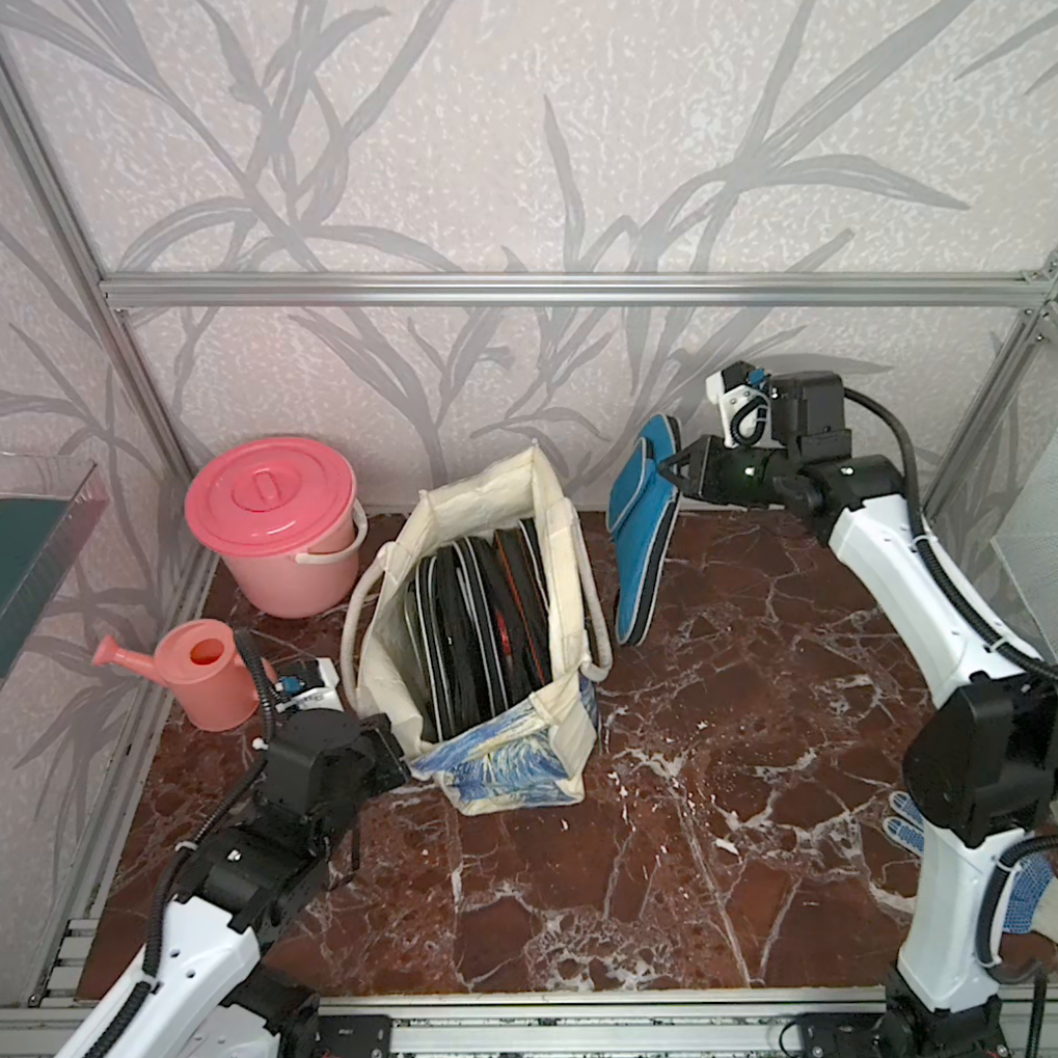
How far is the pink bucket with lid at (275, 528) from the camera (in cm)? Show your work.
True size ≈ 24.6 cm
Edge pixels: (275, 439), (275, 616)
Size in pixels = 616 - 439 = 177 px
Focal length ≈ 760 px
Depth = focal length · true size / size in pixels = 760 · 24.6 / 177 = 105.6 cm
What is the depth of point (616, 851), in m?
0.887
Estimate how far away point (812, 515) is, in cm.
66.0
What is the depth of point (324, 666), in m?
0.721
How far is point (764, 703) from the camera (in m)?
1.009
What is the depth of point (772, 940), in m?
0.825
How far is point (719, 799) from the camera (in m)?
0.927
